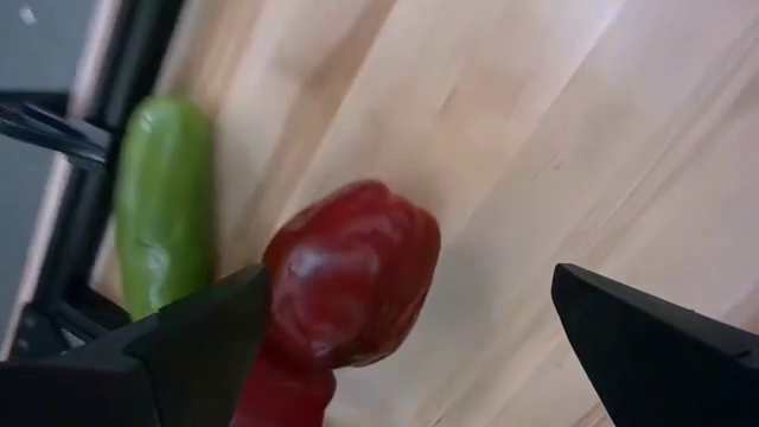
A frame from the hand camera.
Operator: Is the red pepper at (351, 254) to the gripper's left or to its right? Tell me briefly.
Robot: Easy: left.
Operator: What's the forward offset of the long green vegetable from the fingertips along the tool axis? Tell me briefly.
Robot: Looks like 3.3 inches.
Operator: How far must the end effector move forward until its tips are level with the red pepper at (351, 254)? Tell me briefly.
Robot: Approx. 1.2 inches.
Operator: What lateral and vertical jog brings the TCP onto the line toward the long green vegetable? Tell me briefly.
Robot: Shift 4.6 inches left and 0.2 inches up.
